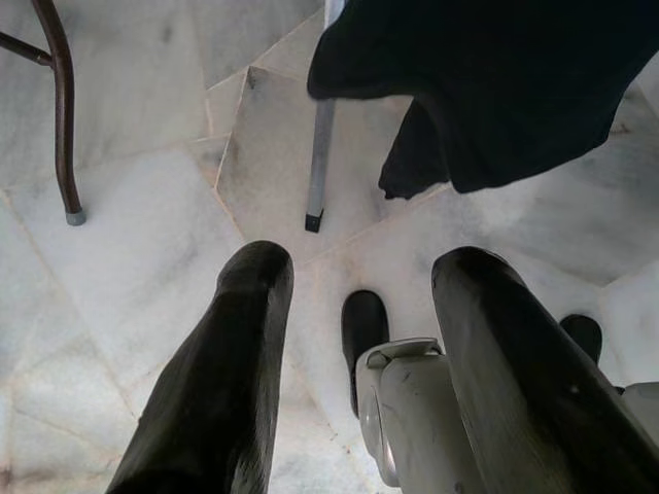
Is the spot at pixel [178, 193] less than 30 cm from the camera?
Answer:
No
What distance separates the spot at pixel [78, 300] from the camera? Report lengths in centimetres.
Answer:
64.7 cm
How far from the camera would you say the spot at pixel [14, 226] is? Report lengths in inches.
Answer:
25.8 in
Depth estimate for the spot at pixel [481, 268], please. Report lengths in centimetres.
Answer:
8.6 cm
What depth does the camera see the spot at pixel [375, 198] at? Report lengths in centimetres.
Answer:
64.6 cm
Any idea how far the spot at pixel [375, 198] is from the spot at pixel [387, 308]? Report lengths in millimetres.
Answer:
170 mm
